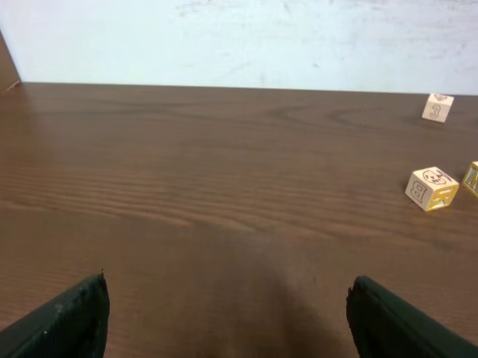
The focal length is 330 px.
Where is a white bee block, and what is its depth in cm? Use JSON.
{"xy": [440, 102], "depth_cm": 45.3}
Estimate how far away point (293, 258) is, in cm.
28.4
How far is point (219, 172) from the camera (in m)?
0.390
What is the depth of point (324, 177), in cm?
37.3
